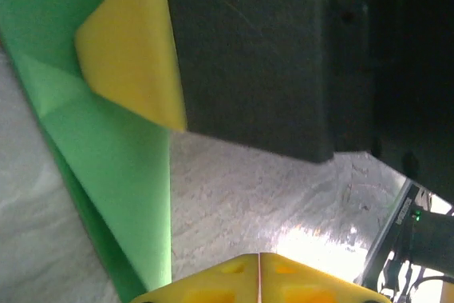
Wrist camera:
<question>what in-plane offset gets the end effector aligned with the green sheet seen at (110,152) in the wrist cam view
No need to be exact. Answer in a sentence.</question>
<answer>Relative to where the gripper currently aims, the green sheet seen at (110,152) lies 2 inches left and 1 inch up.</answer>
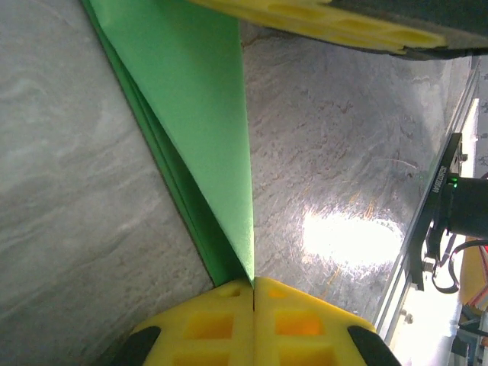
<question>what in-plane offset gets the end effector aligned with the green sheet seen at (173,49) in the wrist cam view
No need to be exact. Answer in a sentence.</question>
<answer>Relative to where the gripper currently aims, the green sheet seen at (173,49) lies 1 inch left and 3 inches up.</answer>
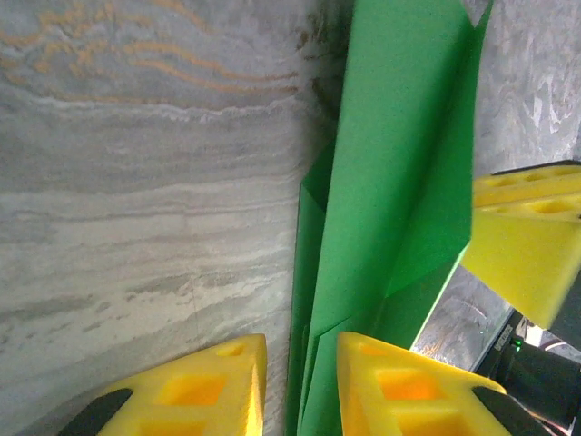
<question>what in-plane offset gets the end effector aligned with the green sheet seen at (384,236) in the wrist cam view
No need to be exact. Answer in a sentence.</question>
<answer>Relative to where the gripper currently aims, the green sheet seen at (384,236) lies 1 inch right and 1 inch up.</answer>
